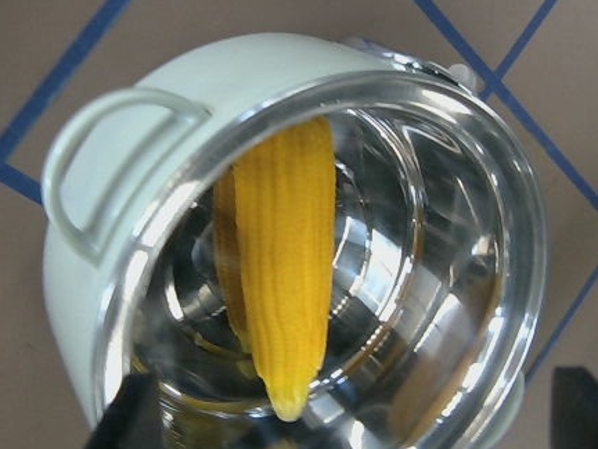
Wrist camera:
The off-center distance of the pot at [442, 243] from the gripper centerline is 71 mm to the right.
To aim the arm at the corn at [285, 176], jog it 19 mm to the left and 32 mm up.
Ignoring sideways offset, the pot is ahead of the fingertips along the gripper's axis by 217 mm.
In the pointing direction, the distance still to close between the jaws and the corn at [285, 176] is 148 mm.
